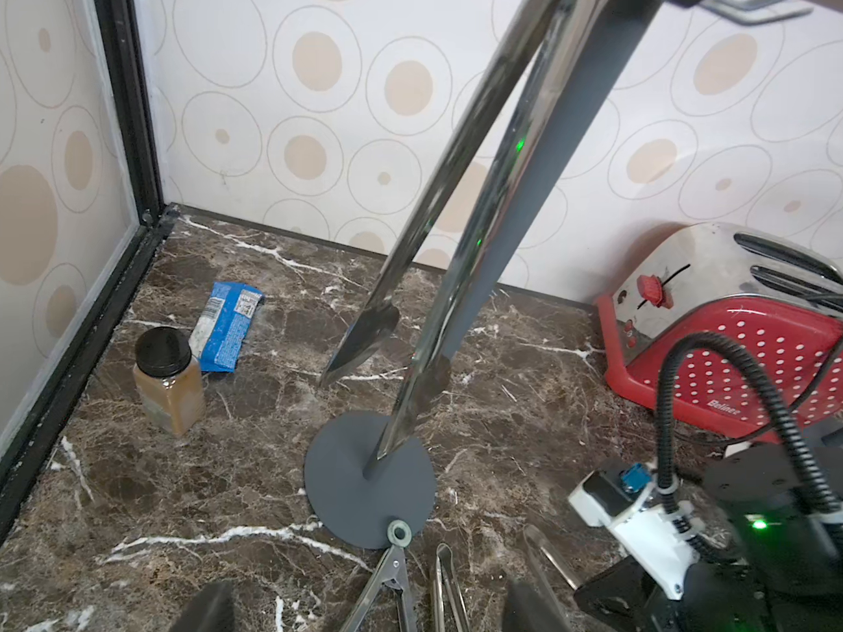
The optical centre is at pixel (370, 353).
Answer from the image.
Relative to the camera, what is the 3D location of the spice jar? Give three values in cm along the axes x right, y down, z forward.
Answer:
(-16.3, 0.8, 35.5)
Give me the signed offset of the blue wrapper from the camera along each of the axes x right, y down, z forward, in cm.
Answer:
(-16.9, -2.6, 49.6)
